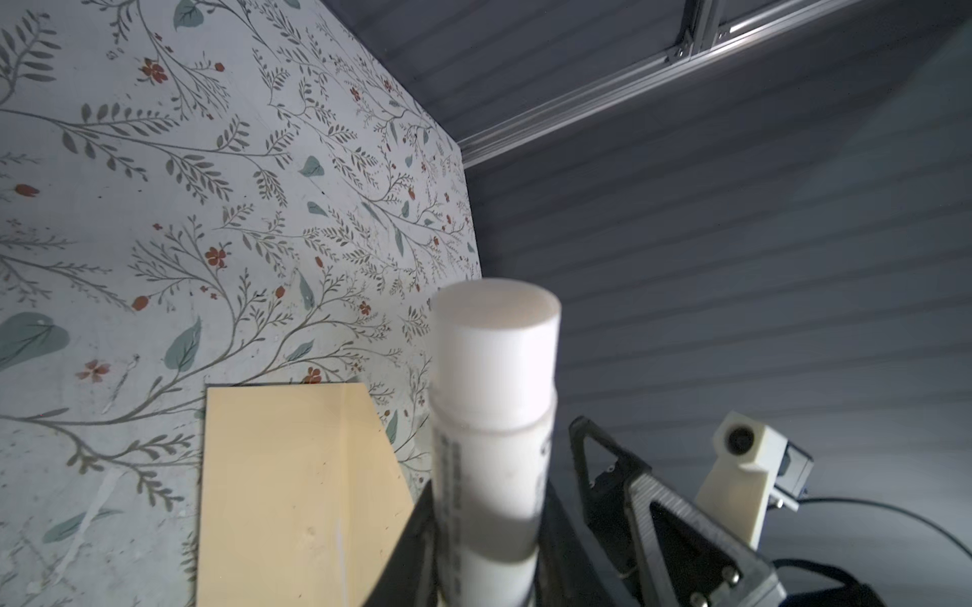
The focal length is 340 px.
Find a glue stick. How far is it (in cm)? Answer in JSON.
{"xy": [518, 332], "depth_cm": 5.4}
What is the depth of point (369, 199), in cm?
39.2
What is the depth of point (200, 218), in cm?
22.4
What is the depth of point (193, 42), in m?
0.243
